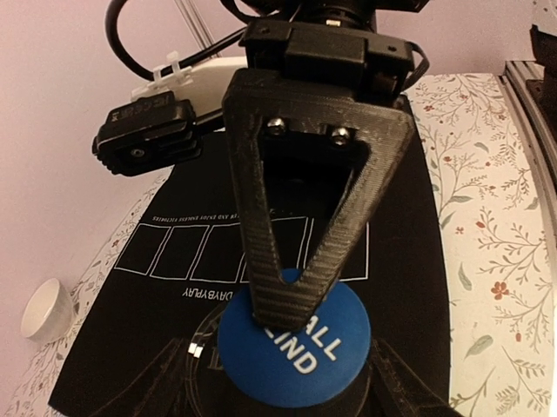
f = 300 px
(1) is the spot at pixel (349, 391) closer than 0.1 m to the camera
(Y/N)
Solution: Y
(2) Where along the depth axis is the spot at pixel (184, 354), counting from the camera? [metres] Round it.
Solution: 0.09 m
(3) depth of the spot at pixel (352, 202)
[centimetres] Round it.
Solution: 9 cm
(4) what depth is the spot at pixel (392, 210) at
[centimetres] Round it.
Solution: 32 cm
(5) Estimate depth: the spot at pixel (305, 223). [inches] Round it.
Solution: 14 in
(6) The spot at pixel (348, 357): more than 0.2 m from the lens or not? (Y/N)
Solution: N
